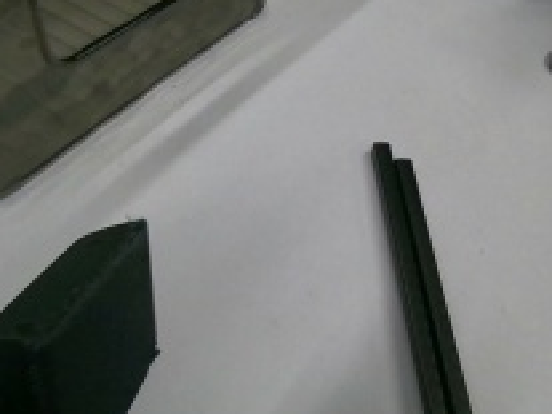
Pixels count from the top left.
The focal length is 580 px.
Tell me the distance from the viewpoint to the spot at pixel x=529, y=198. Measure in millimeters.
202 mm
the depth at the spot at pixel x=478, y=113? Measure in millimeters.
229 mm
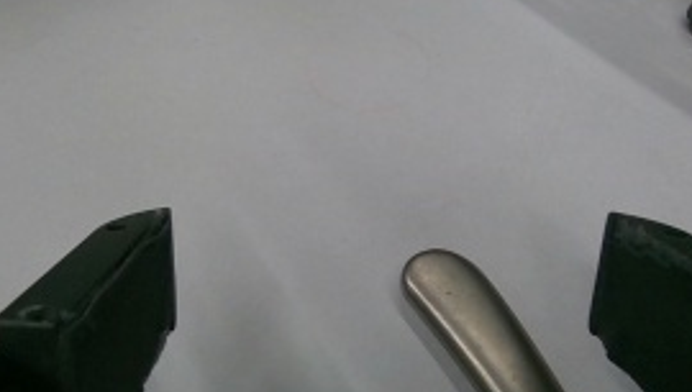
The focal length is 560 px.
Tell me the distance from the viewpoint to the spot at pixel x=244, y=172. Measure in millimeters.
152 mm
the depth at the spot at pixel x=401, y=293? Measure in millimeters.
130 mm
